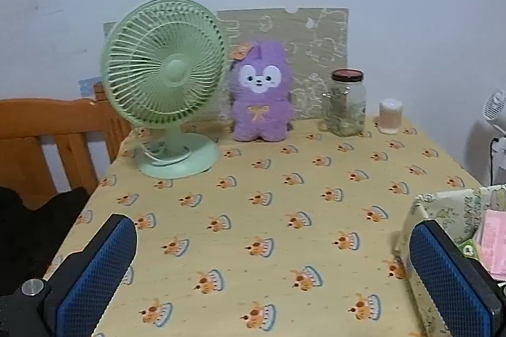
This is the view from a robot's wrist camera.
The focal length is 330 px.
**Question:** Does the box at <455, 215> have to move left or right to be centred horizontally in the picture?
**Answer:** left

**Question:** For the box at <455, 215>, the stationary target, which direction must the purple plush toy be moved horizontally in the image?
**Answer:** right

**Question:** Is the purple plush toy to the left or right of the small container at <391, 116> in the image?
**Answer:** left

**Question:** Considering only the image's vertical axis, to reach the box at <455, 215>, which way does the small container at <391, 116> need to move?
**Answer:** down

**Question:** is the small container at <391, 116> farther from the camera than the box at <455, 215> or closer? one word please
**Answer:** farther

